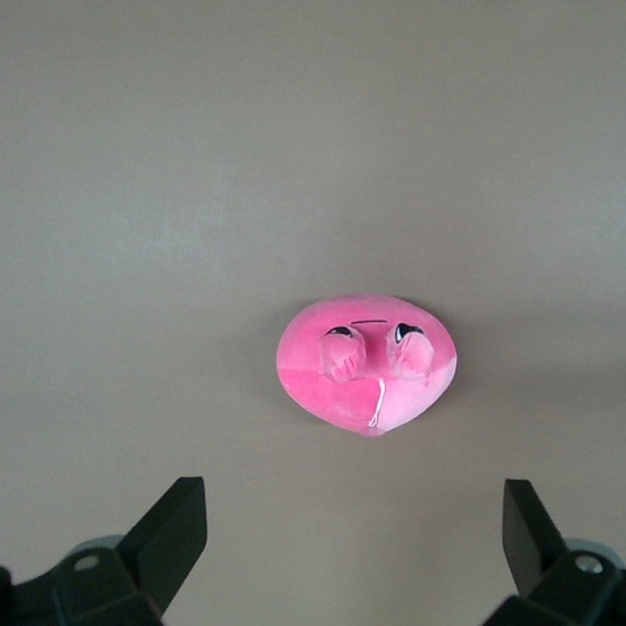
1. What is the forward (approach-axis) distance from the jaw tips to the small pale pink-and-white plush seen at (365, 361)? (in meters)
That'd be 0.29 meters.
